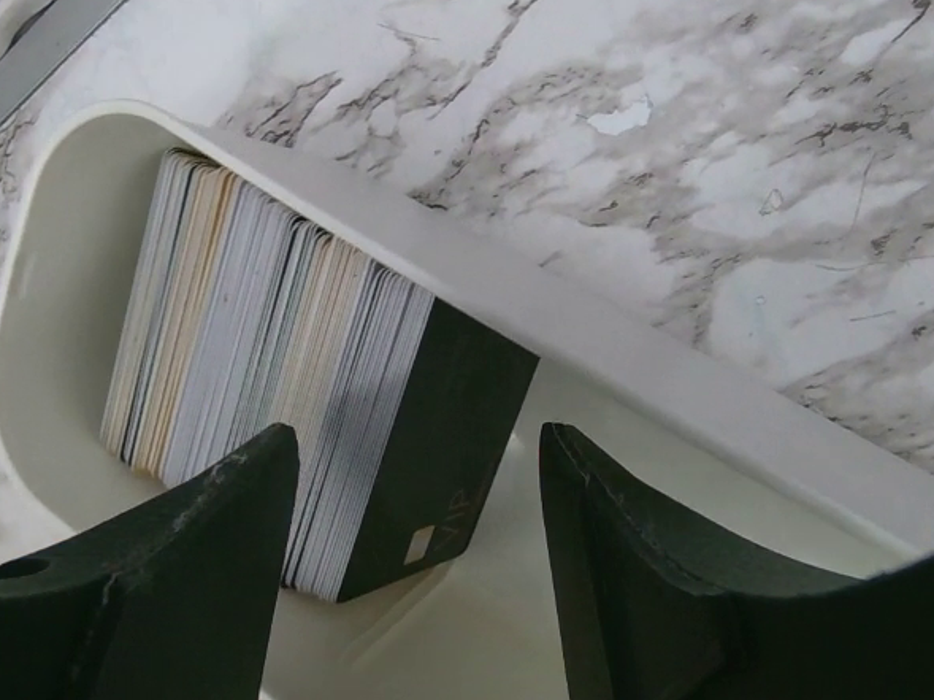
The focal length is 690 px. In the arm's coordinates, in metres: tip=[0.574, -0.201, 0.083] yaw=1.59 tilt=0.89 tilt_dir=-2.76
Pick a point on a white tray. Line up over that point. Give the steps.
White tray: pixel (436, 653)
Spot straight below the gripper: (465, 422)
Offset right in the image ≈ -0.010 m
Offset up in the image ≈ -0.064 m
Image right, in the arm's axes = (cos(yaw), sin(yaw)) = (cos(1.59), sin(1.59)) = (-0.019, 1.000)
Image up, in the arm's axes = (-sin(yaw), cos(yaw)) = (-1.000, -0.019)
Move = offset right * image right + offset up * image up = -0.010 * (-0.019, 1.000) + (-0.064) * (-1.000, -0.019) = (0.064, -0.009) m
Goal = tip + move = (0.574, -0.201) + (0.064, -0.009) = (0.638, -0.210) m
Length of the move = sqrt(0.064^2 + (-0.009)^2) = 0.065 m
Already lined up (within 0.02 m)? 0.065 >= 0.02, so no
